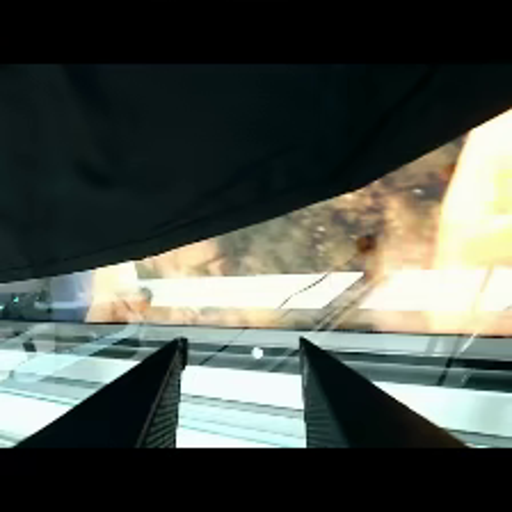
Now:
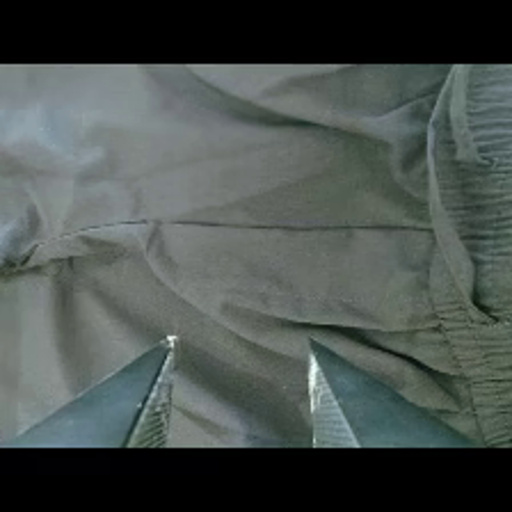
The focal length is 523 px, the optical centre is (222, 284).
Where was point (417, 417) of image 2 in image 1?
on the gripper
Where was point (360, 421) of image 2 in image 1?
on the gripper
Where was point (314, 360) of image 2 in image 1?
on the gripper
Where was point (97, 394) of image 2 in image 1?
on the gripper
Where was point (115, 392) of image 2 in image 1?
on the gripper
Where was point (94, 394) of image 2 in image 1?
on the gripper
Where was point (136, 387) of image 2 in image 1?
on the gripper
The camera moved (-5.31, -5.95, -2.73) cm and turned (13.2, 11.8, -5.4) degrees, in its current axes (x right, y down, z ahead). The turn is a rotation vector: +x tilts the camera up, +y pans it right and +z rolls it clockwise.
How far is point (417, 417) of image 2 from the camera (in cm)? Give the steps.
Match in image 1: it moves with the camera, so can't triangulate
Depth by eye ≈ 11.4 cm
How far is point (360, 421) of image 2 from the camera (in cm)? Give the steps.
Match in image 1: it moves with the camera, so can't triangulate
Depth by eye ≈ 12.0 cm
